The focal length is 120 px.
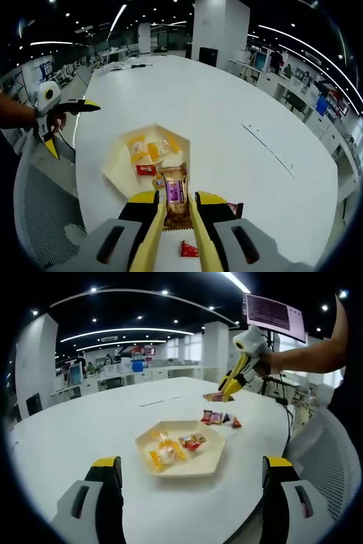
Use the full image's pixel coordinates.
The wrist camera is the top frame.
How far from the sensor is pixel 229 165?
0.30 metres

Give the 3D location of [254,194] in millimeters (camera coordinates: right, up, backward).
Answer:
(184, -143, -239)

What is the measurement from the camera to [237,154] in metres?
0.33

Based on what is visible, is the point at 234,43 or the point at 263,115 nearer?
the point at 263,115

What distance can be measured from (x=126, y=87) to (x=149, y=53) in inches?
213.95

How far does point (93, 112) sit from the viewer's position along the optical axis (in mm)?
437

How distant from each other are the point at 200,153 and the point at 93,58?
20.507 feet

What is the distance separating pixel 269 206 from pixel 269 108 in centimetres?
57.8

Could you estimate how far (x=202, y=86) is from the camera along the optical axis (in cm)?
65.9

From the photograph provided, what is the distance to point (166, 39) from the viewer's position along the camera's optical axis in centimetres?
423.9

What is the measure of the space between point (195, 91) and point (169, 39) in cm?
551.6

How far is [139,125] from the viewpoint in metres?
0.39

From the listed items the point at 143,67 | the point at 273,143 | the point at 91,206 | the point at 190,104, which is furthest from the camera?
the point at 143,67

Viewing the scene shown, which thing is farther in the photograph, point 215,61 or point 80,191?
point 215,61

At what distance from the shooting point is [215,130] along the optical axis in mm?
394

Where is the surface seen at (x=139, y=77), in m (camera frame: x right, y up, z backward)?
(-0.285, 0.403, -0.739)

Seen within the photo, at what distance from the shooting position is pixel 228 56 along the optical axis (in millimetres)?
2149
